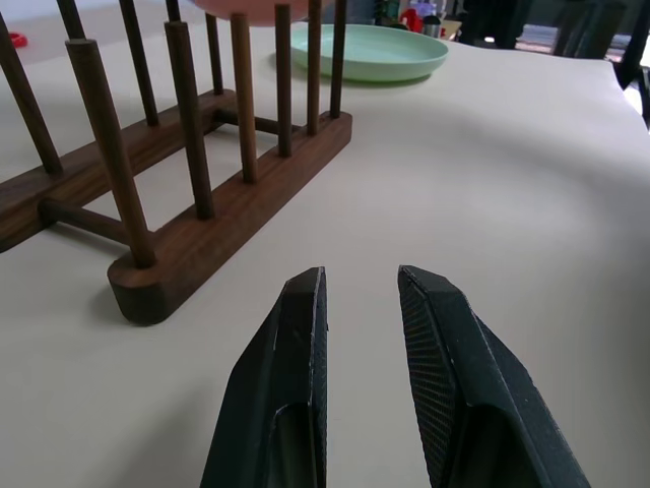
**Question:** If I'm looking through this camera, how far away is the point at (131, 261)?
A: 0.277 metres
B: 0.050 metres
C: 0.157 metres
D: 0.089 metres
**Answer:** C

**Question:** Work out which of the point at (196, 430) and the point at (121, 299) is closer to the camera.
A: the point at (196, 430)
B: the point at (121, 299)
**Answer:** A

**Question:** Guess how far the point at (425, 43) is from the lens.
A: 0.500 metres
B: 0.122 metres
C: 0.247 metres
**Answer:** A

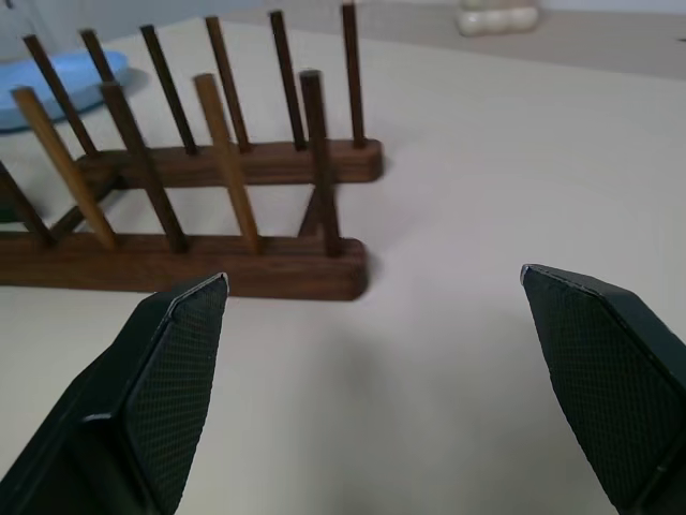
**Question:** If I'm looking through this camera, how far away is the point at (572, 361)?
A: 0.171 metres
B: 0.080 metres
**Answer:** B

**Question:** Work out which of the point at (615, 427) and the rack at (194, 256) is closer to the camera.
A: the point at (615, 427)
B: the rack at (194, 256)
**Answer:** A

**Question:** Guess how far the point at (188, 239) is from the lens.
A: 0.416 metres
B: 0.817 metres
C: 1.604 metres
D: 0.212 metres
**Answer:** D

